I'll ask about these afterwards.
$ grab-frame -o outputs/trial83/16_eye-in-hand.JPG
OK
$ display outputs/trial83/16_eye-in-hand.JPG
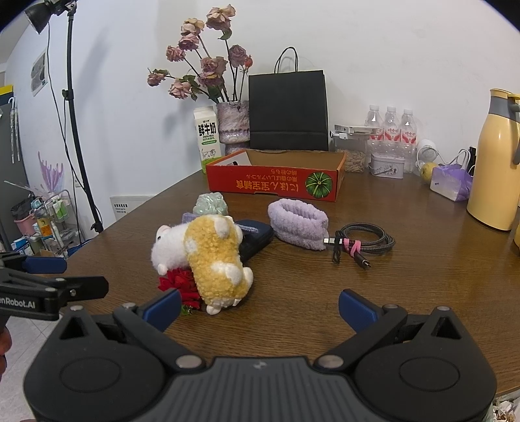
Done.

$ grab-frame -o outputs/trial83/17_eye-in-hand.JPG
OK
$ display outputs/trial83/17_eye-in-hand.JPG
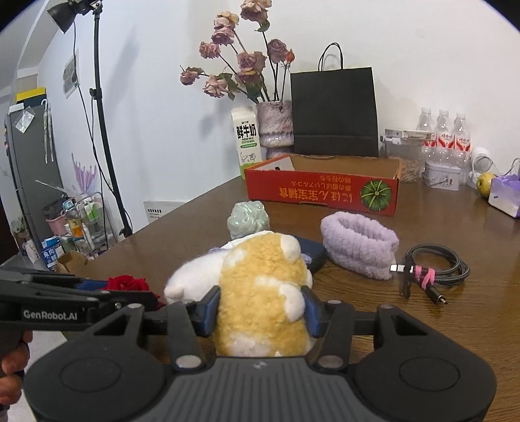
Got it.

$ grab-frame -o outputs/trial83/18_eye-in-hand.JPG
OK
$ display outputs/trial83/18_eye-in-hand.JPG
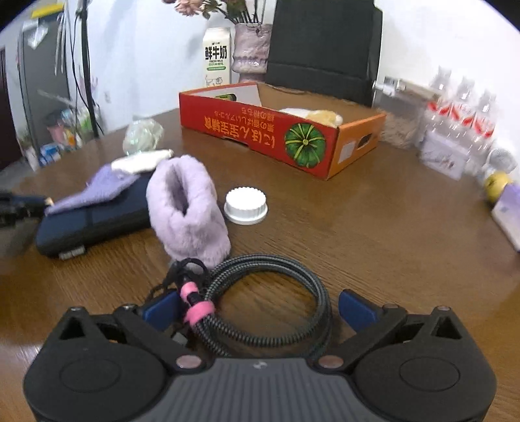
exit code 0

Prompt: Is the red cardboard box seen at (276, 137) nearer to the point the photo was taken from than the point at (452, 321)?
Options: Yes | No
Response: No

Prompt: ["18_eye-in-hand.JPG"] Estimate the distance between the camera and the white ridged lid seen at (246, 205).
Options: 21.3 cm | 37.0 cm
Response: 21.3 cm

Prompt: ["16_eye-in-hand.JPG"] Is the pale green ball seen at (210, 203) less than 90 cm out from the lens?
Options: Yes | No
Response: Yes

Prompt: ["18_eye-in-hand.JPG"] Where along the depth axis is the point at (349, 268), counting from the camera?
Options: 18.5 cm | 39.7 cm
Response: 18.5 cm

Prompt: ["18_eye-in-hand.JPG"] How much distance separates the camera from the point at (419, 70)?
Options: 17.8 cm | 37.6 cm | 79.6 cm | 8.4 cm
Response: 37.6 cm

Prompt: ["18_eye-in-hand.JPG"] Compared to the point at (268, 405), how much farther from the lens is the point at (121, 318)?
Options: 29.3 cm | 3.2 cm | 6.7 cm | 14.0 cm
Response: 3.2 cm

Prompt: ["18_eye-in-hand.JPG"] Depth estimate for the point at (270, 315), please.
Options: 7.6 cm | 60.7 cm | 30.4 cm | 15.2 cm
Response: 15.2 cm

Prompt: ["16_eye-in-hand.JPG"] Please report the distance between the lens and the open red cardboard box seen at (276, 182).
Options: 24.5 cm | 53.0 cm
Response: 53.0 cm

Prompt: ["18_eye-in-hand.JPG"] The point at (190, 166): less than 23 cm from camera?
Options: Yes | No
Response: Yes

